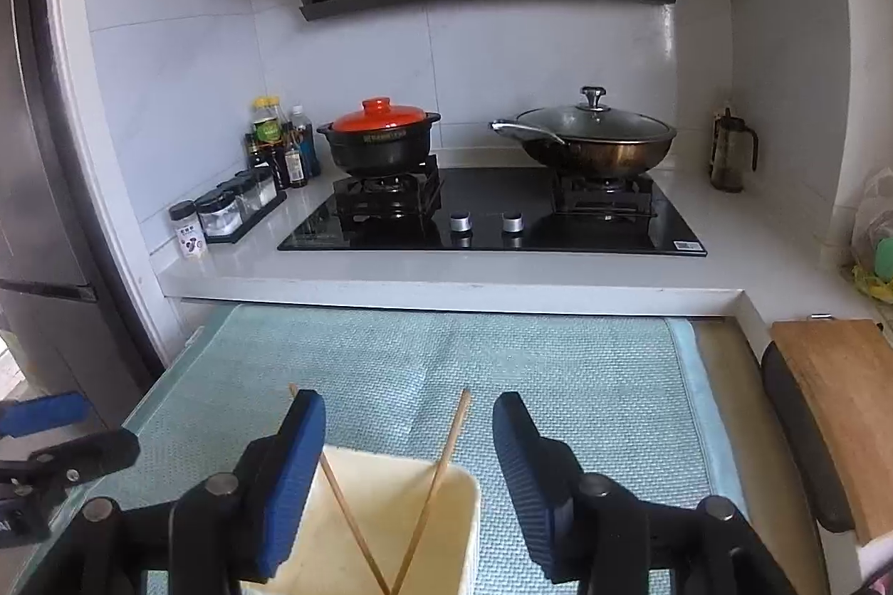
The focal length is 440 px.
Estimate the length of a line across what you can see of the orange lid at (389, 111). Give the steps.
Physical span: about 16.8 cm
Opposite edges: (338, 117), (420, 108)
Span in pixels = sqrt((420 - 338)^2 + (117 - 108)^2) = 82 px
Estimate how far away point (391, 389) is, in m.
0.54
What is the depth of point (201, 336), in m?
0.69
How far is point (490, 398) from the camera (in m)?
0.50
